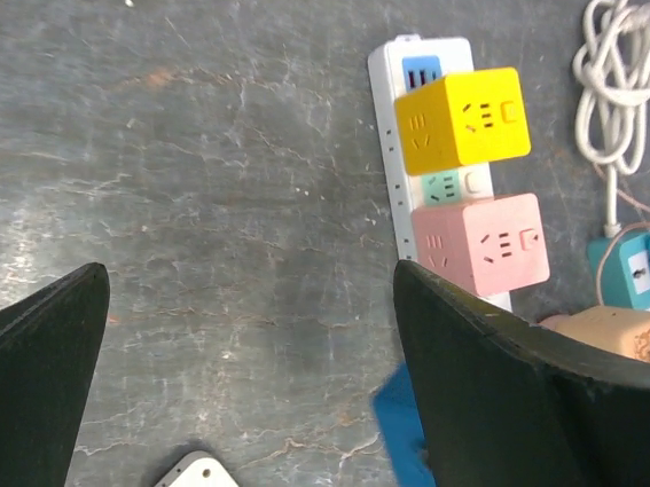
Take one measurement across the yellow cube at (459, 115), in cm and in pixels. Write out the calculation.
True size ≈ 5.8 cm
Edge pixels: (452, 73), (469, 164)
Size in pixels = √((469 - 452)² + (164 - 73)²) = 93 px
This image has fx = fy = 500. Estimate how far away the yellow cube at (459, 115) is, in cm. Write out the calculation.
Distance = focal length · true size / size in pixels = 500 · 5.8 / 93 = 31.2 cm
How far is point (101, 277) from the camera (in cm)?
14.4
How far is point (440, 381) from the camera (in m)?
0.112
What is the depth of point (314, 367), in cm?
36.9
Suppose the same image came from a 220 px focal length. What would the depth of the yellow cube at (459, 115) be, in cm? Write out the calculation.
Distance = focal length · true size / size in pixels = 220 · 5.8 / 93 = 13.7 cm
